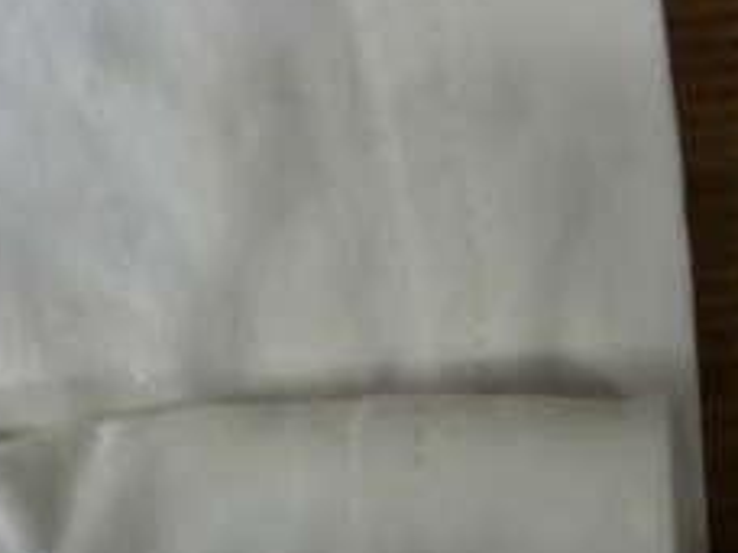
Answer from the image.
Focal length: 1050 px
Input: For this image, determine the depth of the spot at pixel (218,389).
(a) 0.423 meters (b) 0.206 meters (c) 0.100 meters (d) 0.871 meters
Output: c
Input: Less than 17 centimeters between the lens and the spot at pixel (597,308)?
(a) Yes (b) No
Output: a
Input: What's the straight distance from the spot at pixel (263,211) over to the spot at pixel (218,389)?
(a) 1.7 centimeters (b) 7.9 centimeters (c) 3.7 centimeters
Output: a
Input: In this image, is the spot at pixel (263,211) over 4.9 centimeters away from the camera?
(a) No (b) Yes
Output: b
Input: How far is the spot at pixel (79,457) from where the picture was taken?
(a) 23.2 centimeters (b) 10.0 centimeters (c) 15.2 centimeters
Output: b
